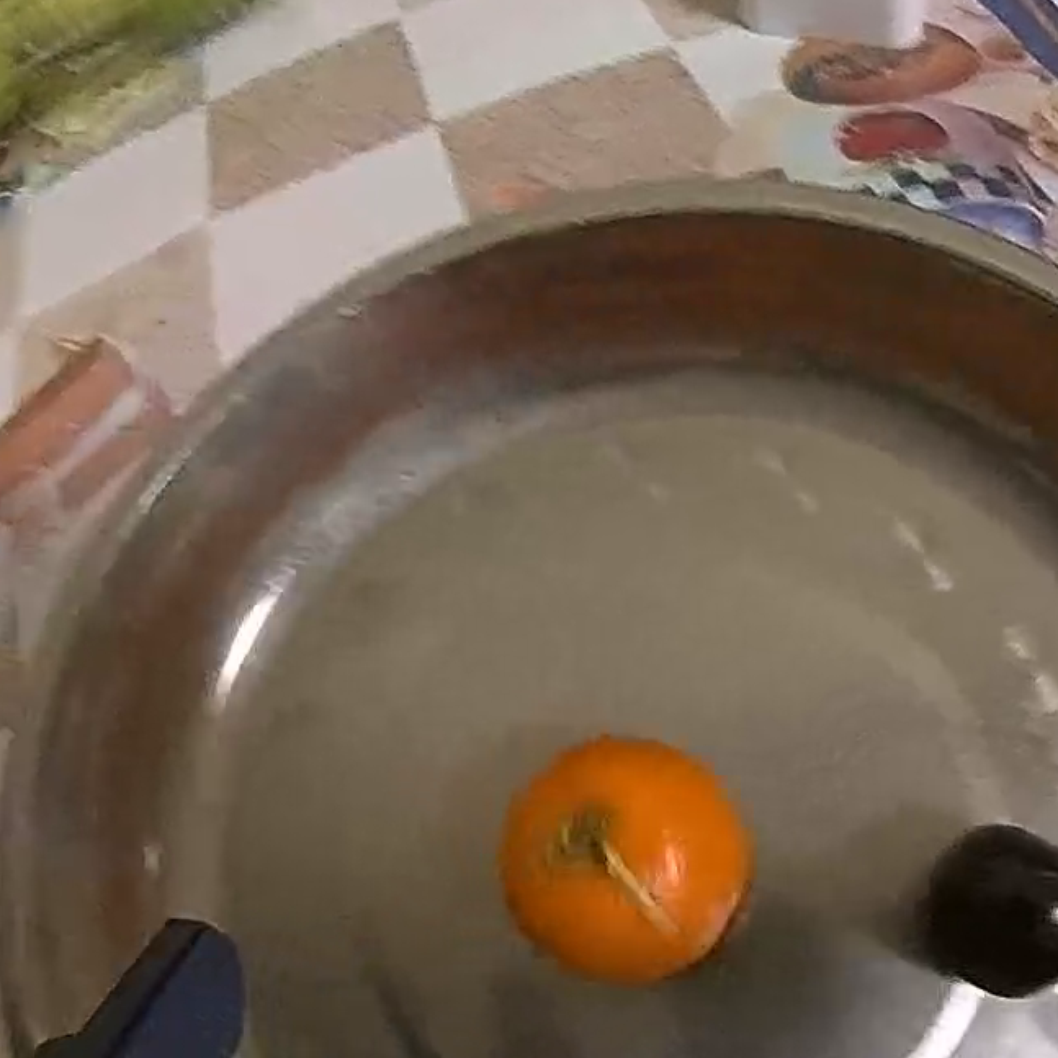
breadth of the orange at pixel (622,851)	3.6 centimetres
viewer distance to the orange at pixel (622,851)	13.7 centimetres
the dark round fruit at pixel (1011,910) z-depth	13.4 centimetres
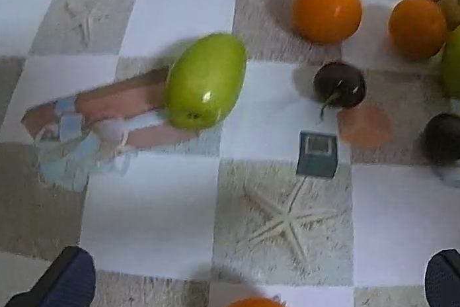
breadth of the green mango at pixel (204,82)	3.6 centimetres
viewer distance to the green mango at pixel (204,82)	18.8 centimetres
the dark cherry at pixel (447,139) z-depth	19.3 centimetres
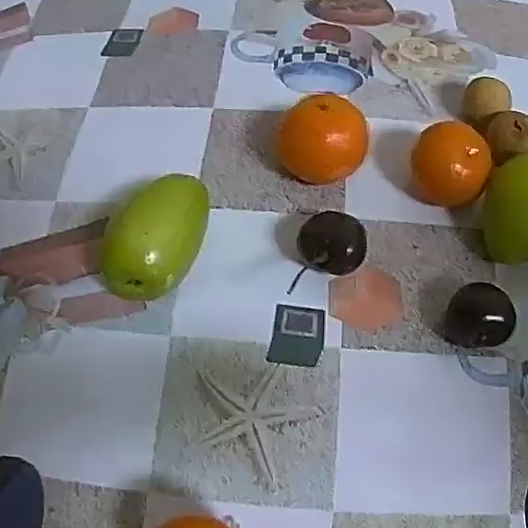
viewer distance to the green mango at pixel (151,242)	21.2 centimetres
the small round orange tangerine at pixel (450,155) z-depth	23.3 centimetres
